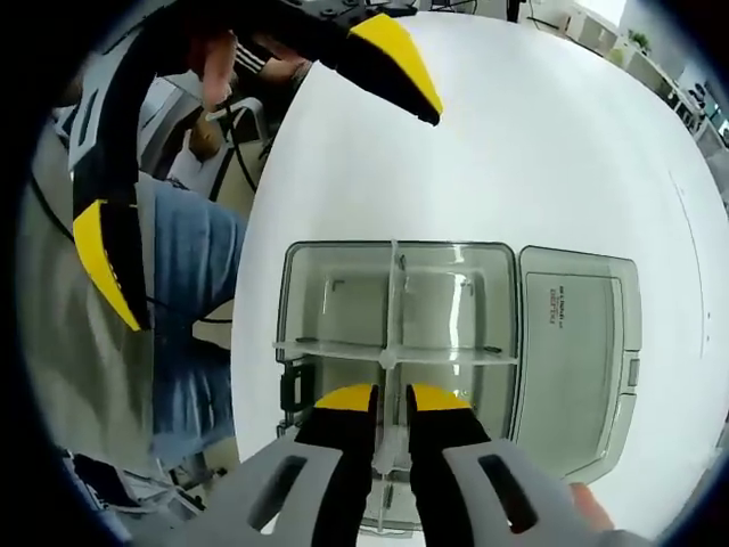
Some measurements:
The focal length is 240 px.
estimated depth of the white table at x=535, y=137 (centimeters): 16.7
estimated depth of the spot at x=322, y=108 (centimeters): 21.0
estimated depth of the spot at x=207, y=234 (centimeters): 26.7
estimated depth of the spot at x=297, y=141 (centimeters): 20.2
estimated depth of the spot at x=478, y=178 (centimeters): 16.5
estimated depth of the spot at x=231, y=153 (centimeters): 114.4
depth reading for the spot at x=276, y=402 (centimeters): 14.9
